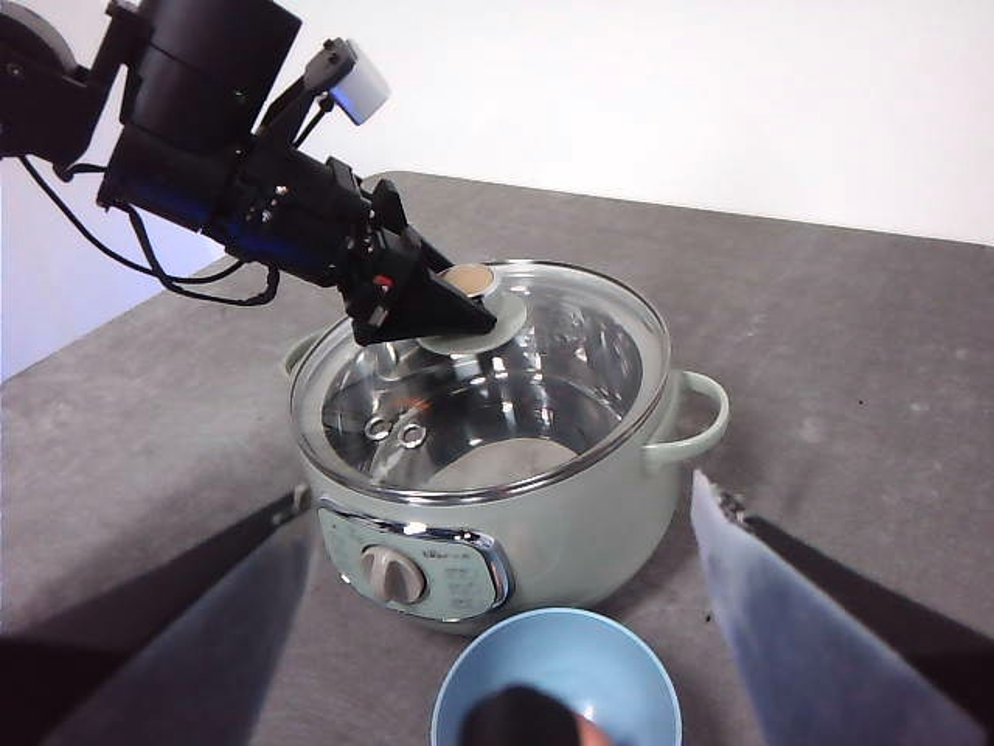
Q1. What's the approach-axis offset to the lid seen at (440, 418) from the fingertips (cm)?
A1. Approximately 35.6 centimetres

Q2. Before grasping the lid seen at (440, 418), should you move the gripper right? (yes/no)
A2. No

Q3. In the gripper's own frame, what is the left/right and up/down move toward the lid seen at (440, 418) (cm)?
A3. Left 5.1 centimetres and down 14.9 centimetres

